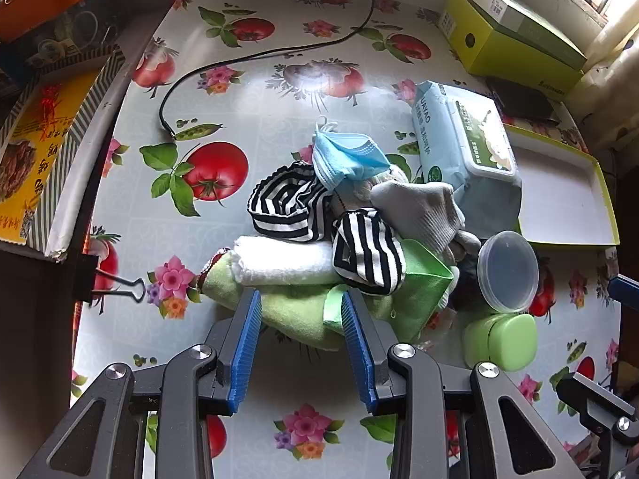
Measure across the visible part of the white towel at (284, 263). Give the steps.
Actual size ~ 3.1 cm
Edges: (284, 241), (285, 284)
Size in pixels = sqrt((285 - 284)**2 + (284 - 241)**2) = 43 px
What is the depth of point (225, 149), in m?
0.287
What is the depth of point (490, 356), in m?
0.180
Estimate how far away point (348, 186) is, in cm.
22.6
